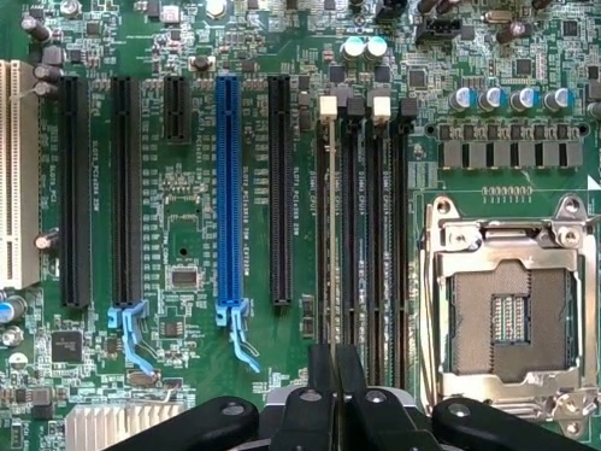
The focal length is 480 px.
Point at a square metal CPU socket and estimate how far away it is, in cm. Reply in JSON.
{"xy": [508, 306], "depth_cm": 19.7}
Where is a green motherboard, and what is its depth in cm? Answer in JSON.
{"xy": [158, 30], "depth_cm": 19.4}
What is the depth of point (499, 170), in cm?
20.0
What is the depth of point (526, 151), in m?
0.195
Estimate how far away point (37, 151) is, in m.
0.188
